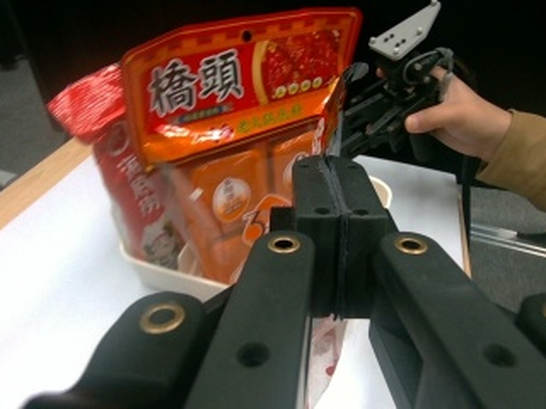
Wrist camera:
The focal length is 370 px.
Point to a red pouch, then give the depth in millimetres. (101, 120), 243 mm
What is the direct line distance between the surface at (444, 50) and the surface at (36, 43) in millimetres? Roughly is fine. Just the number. 1367
